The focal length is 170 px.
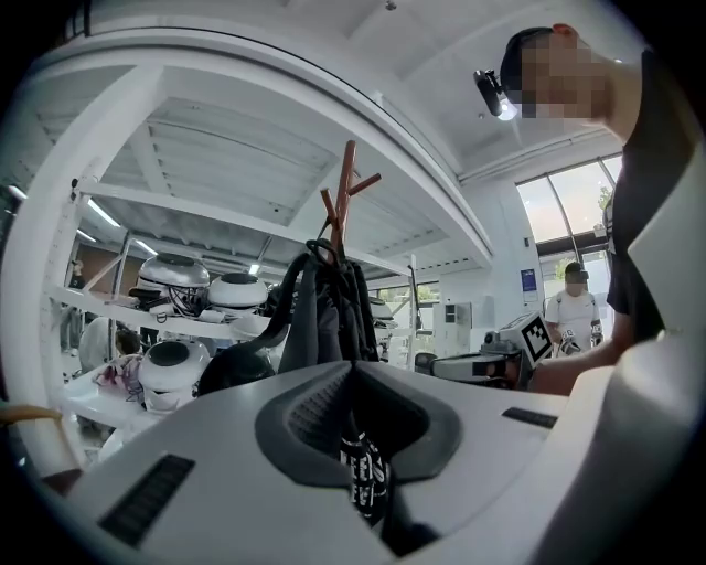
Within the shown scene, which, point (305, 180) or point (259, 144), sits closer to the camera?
point (259, 144)

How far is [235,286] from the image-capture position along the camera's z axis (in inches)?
25.81

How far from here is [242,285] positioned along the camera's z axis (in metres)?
0.680

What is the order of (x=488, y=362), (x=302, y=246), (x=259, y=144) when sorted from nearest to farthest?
(x=488, y=362) → (x=302, y=246) → (x=259, y=144)

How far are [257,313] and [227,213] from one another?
0.464 meters

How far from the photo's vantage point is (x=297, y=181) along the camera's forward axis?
1.755 meters

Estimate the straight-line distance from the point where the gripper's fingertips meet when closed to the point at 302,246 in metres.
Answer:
0.811

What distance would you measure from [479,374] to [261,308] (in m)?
0.845

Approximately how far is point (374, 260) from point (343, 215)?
2.319 feet

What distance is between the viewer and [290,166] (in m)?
1.518

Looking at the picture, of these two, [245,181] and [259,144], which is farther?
[245,181]

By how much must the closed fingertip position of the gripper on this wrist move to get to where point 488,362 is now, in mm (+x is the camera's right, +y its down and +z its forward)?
(162, 52, 57)

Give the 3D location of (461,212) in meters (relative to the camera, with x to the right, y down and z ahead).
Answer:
(1.569, -0.996, 2.110)

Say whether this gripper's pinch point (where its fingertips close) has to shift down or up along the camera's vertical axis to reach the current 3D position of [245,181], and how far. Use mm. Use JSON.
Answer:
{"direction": "up", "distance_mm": 1271}

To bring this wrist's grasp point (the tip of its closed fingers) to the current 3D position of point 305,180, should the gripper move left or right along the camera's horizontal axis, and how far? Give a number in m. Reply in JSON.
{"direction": "left", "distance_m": 0.590}

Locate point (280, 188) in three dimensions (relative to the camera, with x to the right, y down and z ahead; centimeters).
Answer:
(-93.2, -116.0, 184.6)

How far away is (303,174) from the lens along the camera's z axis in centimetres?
165.6

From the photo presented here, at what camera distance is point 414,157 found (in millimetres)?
1393

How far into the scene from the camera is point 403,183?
141.5 cm

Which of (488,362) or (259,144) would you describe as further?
(259,144)

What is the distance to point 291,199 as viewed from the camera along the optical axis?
6.788 feet

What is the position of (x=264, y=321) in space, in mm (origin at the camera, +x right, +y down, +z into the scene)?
(-322, 148, 542)

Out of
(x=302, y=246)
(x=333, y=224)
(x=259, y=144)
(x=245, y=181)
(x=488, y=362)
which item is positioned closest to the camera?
(x=488, y=362)

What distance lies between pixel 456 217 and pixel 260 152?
7.891 feet

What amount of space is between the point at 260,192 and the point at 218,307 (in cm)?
194.5

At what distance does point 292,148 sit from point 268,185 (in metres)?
0.688

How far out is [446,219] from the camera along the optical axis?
189.0cm
